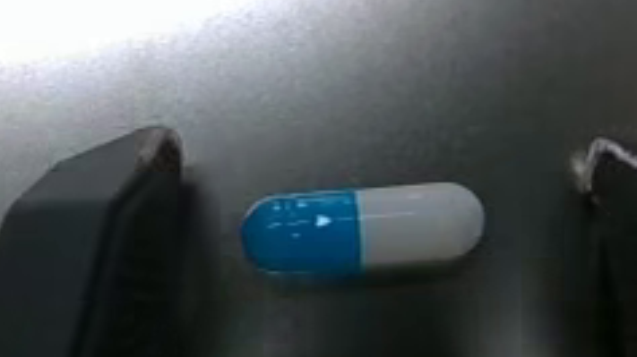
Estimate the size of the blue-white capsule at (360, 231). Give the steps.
Physical size ~ 2.3 cm
Opposite edges: (242, 239), (481, 223)
Size in pixels = sqrt((481 - 242)**2 + (239 - 223)**2) = 240 px
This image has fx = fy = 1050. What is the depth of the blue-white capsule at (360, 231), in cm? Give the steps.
Distance from the camera = focal length * physical size / size in pixels = 1050 * 2.3 / 240 = 10.1 cm
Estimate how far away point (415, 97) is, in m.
0.110
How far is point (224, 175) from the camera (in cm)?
10.9
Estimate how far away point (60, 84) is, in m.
0.110
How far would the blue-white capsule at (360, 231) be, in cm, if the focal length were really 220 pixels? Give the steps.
Distance from the camera = focal length * physical size / size in pixels = 220 * 2.3 / 240 = 2.1 cm
